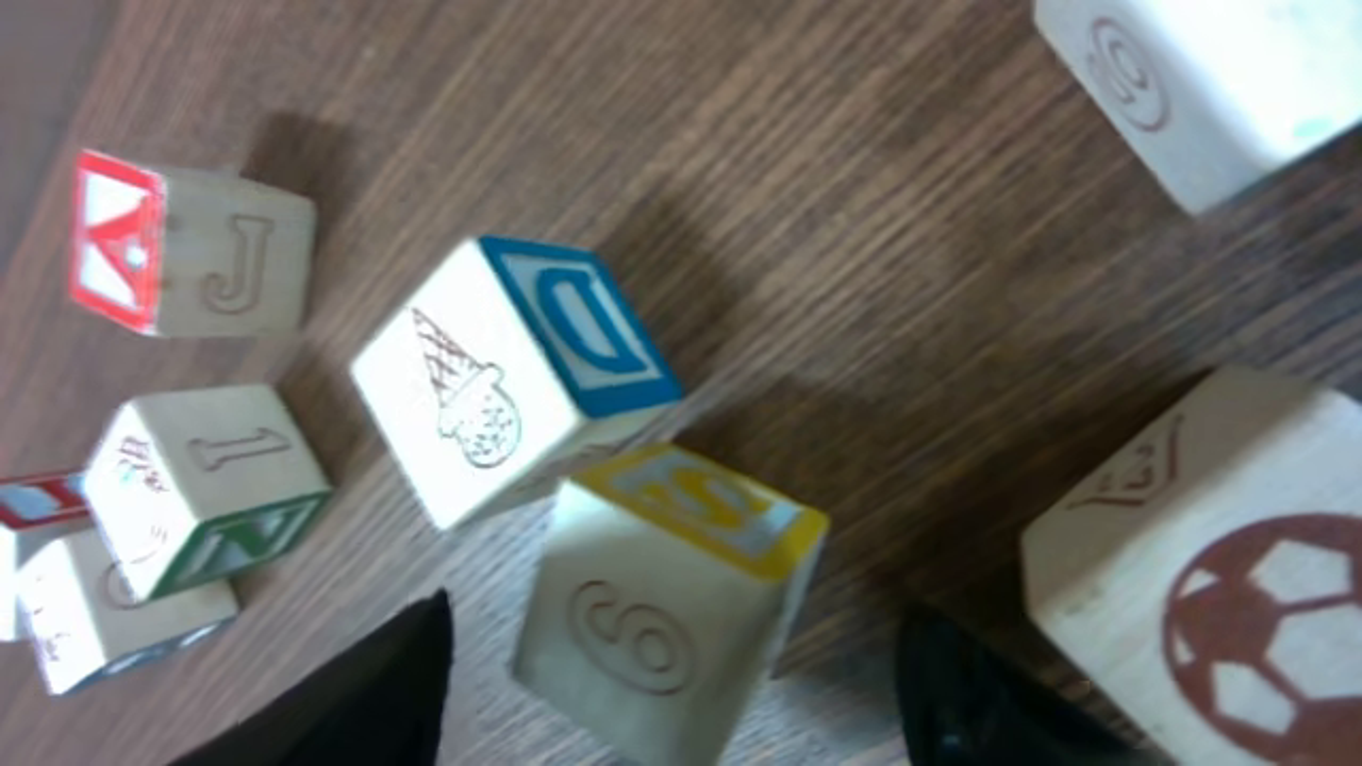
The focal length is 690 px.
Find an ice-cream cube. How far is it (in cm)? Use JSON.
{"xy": [511, 373], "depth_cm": 8.9}
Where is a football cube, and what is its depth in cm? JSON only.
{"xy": [1214, 575], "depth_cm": 5.7}
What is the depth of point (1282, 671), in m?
0.056
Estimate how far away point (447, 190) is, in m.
0.131
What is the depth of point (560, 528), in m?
0.086
